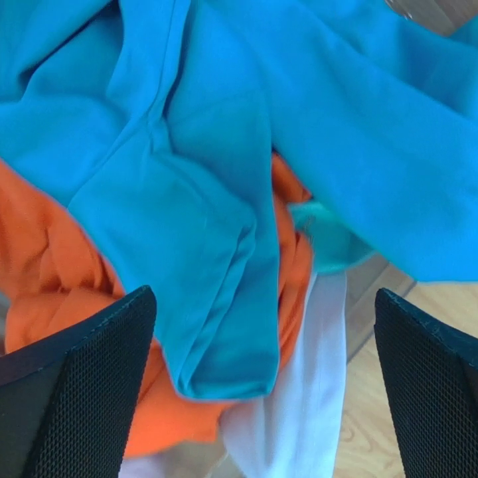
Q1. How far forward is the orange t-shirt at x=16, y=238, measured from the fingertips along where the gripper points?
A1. 2.8 in ahead.

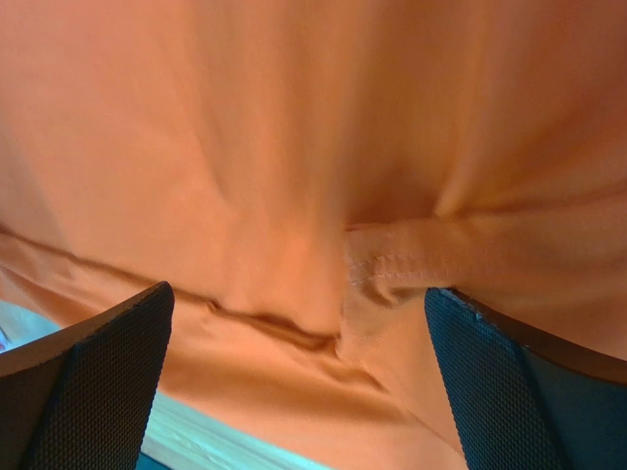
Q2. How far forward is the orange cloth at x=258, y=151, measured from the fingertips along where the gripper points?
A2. 1.9 in ahead.

